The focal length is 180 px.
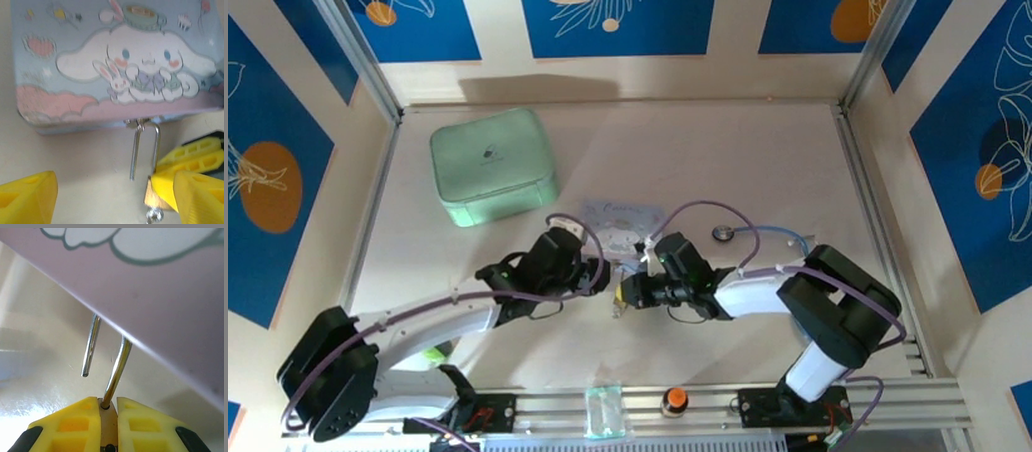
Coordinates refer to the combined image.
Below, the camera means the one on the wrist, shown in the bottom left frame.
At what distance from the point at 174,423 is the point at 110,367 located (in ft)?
0.21

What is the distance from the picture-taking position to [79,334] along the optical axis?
0.15 meters

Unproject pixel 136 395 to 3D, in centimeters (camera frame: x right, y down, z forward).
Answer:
(1.5, 3.4, 11.2)

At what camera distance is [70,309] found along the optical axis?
0.16 metres

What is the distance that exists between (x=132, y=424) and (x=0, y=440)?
0.25 meters

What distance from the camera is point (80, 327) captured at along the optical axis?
0.494ft

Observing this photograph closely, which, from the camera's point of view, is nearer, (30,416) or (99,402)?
(99,402)

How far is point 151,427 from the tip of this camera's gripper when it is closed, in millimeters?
27

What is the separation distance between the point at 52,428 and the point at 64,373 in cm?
10.0

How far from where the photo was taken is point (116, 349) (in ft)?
0.41

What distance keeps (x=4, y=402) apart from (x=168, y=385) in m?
0.23

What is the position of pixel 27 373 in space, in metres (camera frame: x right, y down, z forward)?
(-0.095, 0.037, 0.202)

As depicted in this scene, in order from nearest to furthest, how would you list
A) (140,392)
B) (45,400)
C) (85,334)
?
(140,392), (85,334), (45,400)

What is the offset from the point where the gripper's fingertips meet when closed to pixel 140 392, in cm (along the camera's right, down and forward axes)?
(1.9, -0.2, 1.6)

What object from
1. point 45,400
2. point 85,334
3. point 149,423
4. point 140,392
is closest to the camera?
point 149,423

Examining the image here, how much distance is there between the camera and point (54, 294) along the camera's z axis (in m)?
0.18

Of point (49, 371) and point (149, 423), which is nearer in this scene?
point (149, 423)

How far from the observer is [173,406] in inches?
3.80

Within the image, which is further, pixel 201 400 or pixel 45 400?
pixel 45 400

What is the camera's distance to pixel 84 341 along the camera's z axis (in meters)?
0.15

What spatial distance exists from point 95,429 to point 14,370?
0.20 m

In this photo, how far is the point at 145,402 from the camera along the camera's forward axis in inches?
4.22

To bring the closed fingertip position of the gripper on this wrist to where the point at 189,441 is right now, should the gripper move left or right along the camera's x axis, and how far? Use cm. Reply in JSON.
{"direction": "right", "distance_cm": 2.5}

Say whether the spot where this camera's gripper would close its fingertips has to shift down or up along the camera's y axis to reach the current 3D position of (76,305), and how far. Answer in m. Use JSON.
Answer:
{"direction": "up", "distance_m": 0.064}

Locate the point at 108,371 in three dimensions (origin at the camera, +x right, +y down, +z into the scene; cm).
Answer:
(-0.3, 2.2, 12.7)

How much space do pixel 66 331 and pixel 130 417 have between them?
110 millimetres

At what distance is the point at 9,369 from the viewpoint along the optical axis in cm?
23.5
